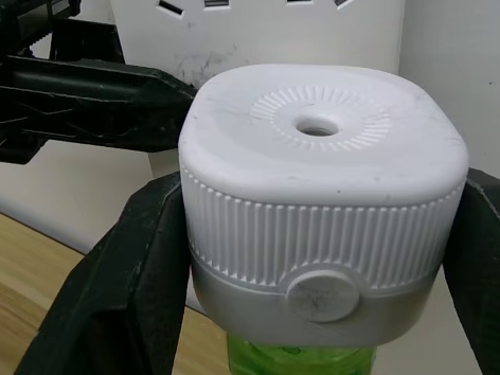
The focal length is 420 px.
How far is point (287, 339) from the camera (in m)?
0.082
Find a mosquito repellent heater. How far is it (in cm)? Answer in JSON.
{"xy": [323, 167], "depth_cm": 6.9}
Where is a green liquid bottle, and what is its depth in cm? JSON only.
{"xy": [301, 371], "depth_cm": 9.5}
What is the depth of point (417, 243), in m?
0.073
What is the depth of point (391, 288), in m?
0.076
